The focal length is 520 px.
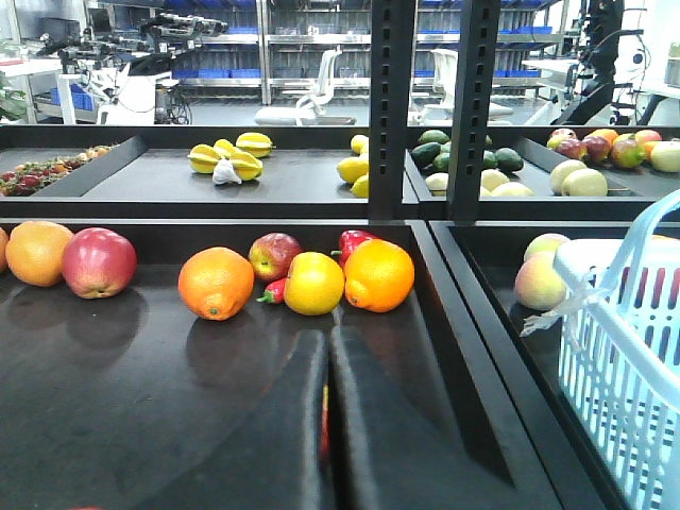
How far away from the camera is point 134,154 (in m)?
1.528

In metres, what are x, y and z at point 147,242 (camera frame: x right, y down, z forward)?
(-0.287, 0.016, 0.840)

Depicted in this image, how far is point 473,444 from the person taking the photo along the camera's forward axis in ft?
1.498

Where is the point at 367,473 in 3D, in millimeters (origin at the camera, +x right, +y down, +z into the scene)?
(5, 30, 66)

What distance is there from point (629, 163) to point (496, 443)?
1228 millimetres

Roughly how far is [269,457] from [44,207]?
99.6 cm

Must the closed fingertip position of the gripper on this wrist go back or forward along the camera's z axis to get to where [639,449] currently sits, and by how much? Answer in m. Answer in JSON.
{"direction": "forward", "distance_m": 0.263}

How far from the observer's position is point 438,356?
1.961 ft

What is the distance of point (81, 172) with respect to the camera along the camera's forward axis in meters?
1.232

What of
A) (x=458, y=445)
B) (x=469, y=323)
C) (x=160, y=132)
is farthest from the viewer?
(x=160, y=132)

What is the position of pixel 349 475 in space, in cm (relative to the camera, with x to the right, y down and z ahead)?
(0.3, 3.4, 7.4)

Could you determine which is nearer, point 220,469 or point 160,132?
point 220,469

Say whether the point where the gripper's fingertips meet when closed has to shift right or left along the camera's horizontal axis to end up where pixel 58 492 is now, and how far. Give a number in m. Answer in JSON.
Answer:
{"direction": "left", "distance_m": 0.219}

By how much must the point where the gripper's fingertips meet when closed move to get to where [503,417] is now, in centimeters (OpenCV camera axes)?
(13.9, 11.5, 29.8)

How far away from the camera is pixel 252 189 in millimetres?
1236

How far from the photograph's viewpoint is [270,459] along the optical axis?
6.9 cm

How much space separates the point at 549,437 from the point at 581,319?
0.419ft

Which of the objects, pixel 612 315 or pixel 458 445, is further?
pixel 458 445

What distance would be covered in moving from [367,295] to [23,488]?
1.327ft

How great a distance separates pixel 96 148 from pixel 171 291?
926 millimetres

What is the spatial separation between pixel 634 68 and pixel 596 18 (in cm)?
32.9

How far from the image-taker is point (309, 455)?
70 mm

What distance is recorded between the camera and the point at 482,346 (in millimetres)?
511

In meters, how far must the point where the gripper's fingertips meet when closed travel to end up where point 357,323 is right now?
0.567

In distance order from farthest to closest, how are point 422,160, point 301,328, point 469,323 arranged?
point 422,160, point 301,328, point 469,323

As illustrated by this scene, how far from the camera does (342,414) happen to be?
88 millimetres
